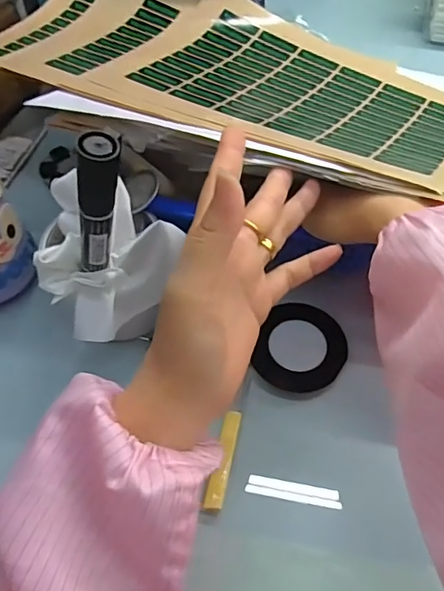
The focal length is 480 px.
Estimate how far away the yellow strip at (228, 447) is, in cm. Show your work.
Endpoints: (235, 410), (209, 512)
Real size: about 7.5 cm
Size in pixels = sqrt((235 - 209)^2 + (512 - 410)^2) = 105 px
Depth = focal length * real size / size in pixels = 480 * 7.5 / 105 = 34.3 cm
